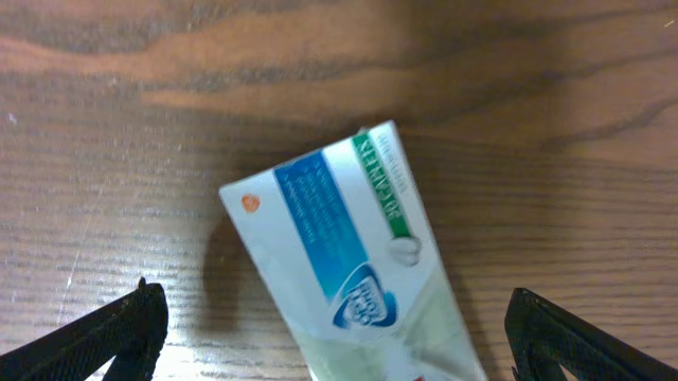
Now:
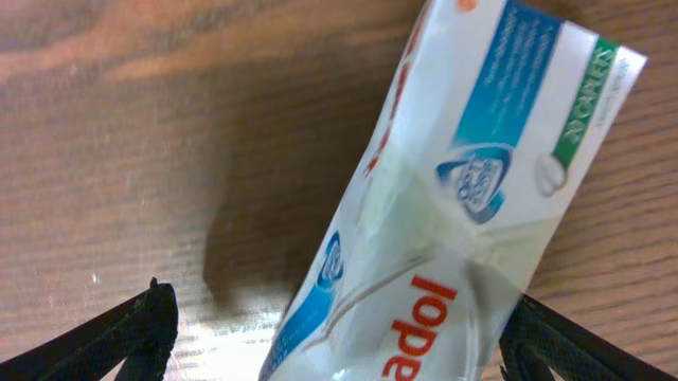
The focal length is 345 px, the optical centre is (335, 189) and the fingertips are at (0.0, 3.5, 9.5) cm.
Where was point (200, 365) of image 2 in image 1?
out of view
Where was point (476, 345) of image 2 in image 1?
out of view
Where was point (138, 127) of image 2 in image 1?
[160, 150]
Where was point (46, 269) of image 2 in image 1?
[19, 262]
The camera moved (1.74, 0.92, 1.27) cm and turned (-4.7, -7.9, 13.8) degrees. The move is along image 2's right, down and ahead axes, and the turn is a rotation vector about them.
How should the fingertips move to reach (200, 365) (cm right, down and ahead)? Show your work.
Same point in image 1: out of view, so can't triangulate
Estimated depth ≈ 11.5 cm
Right of the camera ≈ -4.6 cm
Down from the camera ≈ 6.0 cm
From the fingertips = (right, down, depth) - fingertips = (-4.6, 6.0, 11.5) - (0.0, 3.5, 9.5) = (-4.6, 2.5, 2.0) cm
Between the fingers? no
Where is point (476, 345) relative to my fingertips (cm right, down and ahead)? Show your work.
Same point in image 1: out of view, so can't triangulate
Estimated depth ≈ 7.8 cm
Right of the camera = (x - centre x) · depth / focal length = (476 - 335) · 7.8 / 345 = 3.2 cm
Down from the camera = (y - centre y) · depth / focal length = (345 - 189) · 7.8 / 345 = 3.5 cm
From the fingertips = (right, down, depth) - fingertips = (3.2, 3.5, 7.8) - (0.0, 3.5, 9.5) = (3.2, 0.0, -1.7) cm
Between the fingers? maybe
